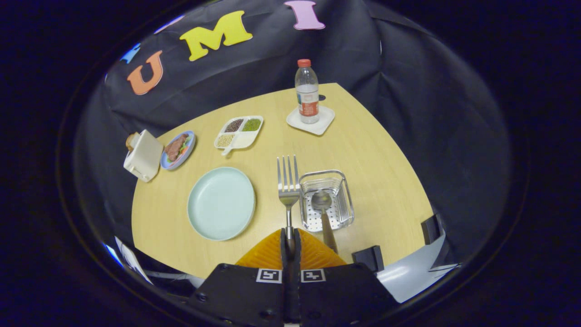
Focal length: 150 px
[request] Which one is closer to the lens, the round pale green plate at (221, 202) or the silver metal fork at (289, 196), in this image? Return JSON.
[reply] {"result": "silver metal fork"}
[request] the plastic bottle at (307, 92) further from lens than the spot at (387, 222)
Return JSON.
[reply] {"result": true}
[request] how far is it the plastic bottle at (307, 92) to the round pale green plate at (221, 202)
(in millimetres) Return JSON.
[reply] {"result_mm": 388}
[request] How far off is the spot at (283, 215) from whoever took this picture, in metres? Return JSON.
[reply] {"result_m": 0.294}
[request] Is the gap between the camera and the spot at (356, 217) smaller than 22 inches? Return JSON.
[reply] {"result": true}
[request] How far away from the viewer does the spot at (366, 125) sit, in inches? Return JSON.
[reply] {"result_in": 16.4}
